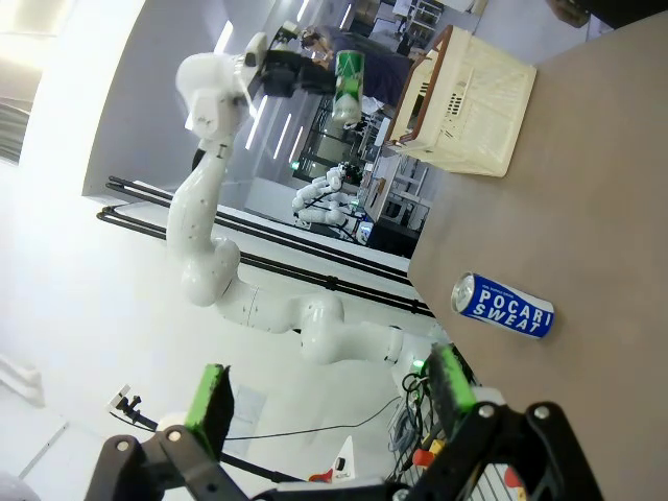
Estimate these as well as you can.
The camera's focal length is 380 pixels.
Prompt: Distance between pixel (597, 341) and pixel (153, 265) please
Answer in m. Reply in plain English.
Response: About 1.97 m, straight-line.

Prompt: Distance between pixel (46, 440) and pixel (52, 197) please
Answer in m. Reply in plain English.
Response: About 1.63 m, straight-line.

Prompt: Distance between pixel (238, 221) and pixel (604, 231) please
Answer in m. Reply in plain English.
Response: About 1.42 m, straight-line.

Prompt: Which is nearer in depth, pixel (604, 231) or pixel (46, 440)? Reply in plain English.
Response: Pixel (604, 231) is closest.

